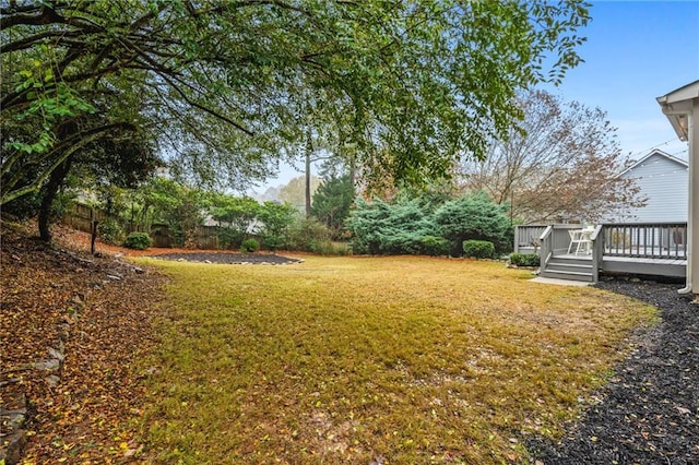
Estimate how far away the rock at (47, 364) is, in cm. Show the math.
Edges: (33, 367), (60, 363)
True span: about 20.5 cm
Apparent span = sqrt((60 - 33)^2 + (367 - 363)^2) = 27 px
Focal length: about 310 px
Depth = focal length * true span / apparent span = 310 * 20.5 / 27 = 235.4 cm
